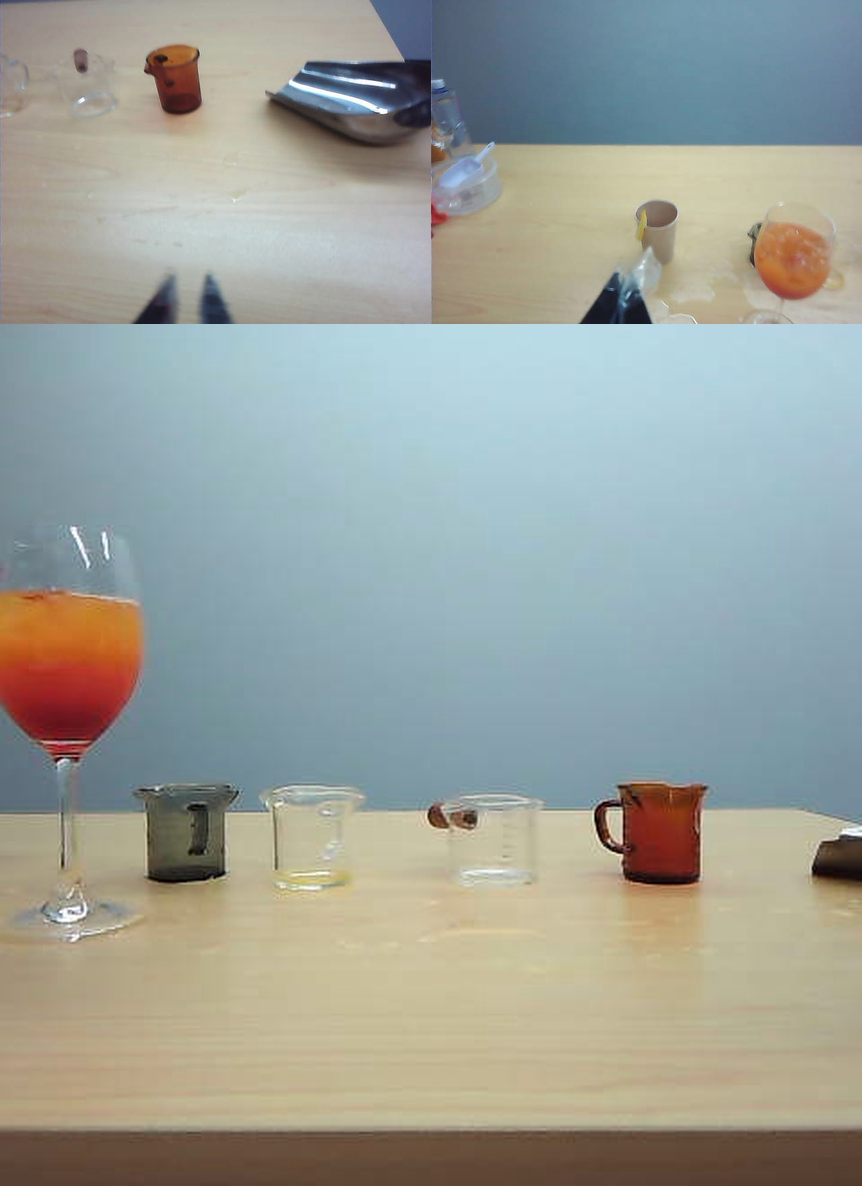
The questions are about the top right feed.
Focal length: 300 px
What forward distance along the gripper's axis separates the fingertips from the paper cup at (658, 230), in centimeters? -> 29.9cm.
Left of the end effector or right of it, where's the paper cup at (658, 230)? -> The answer is right.
